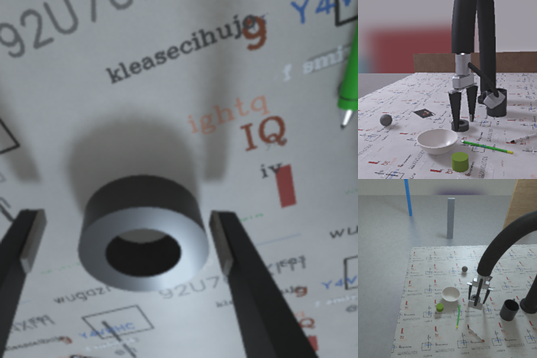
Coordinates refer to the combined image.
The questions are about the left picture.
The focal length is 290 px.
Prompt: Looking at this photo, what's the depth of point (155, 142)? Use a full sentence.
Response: Seen from the camera, point (155, 142) lies at a depth of 11.4 cm.

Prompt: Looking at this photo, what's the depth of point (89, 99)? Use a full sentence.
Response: Seen from the camera, point (89, 99) lies at a depth of 9.8 cm.

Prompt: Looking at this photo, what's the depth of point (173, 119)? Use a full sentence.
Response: Seen from the camera, point (173, 119) lies at a depth of 10.8 cm.

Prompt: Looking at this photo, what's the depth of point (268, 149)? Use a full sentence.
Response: Seen from the camera, point (268, 149) lies at a depth of 12.3 cm.

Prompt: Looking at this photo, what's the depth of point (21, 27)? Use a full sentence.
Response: Seen from the camera, point (21, 27) lies at a depth of 7.9 cm.

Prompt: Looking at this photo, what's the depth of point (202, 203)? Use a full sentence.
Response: Seen from the camera, point (202, 203) lies at a depth of 13.8 cm.

